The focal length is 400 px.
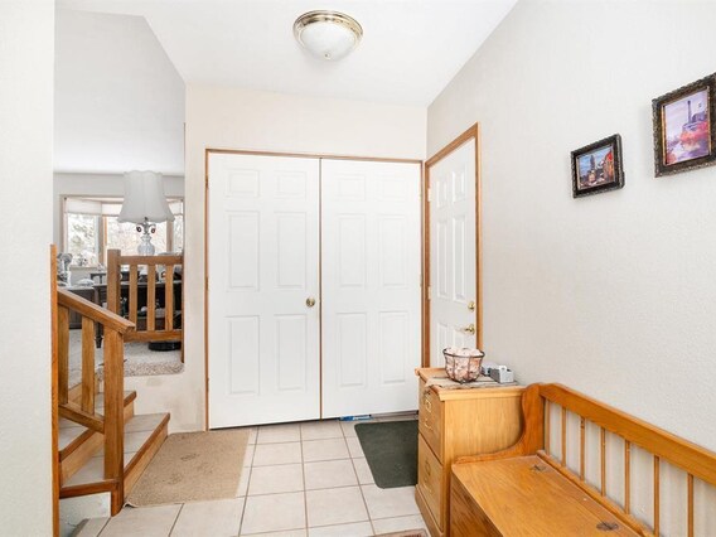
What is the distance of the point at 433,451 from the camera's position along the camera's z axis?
5.93 ft

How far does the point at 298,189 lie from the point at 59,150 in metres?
4.23

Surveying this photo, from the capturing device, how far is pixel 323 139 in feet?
10.1

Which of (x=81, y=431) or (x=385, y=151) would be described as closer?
(x=81, y=431)

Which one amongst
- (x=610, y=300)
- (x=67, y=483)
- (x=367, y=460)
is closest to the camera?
(x=610, y=300)

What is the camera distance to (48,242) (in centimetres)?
147

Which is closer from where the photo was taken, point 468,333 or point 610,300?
point 610,300

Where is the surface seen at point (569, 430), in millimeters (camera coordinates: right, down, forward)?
(838, 640, 1533)

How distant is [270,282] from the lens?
300 cm

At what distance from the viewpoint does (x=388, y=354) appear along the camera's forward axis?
319cm

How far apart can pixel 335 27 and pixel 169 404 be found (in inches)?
105

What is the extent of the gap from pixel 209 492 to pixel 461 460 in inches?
55.2

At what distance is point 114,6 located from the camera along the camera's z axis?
200cm

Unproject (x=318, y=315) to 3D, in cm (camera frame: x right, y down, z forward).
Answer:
(-30, 36, 307)

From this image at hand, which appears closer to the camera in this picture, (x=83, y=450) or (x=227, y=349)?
(x=83, y=450)

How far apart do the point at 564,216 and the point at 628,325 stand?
0.51m

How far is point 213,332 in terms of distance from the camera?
2.93 m

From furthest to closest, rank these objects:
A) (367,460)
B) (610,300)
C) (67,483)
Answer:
(367,460), (67,483), (610,300)

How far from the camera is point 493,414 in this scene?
1702mm

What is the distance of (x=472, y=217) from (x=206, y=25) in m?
1.81

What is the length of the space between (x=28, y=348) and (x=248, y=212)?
180cm

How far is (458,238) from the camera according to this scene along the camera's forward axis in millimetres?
2550

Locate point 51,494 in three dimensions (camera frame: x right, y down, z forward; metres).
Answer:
(-1.09, 0.80, 1.46)
